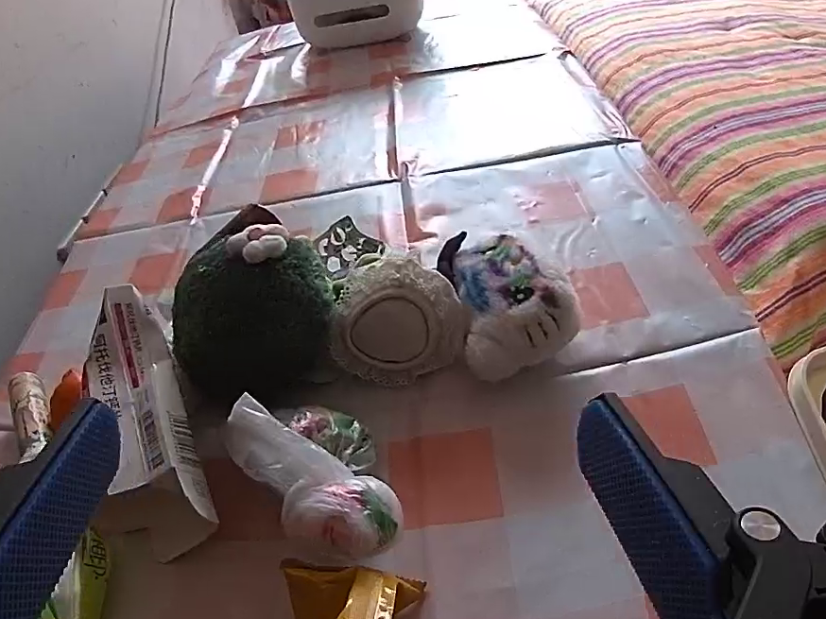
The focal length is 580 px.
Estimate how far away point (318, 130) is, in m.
0.645
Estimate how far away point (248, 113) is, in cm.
73.6
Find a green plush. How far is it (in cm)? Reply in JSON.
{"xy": [250, 323], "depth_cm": 29.7}
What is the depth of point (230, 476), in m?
0.306
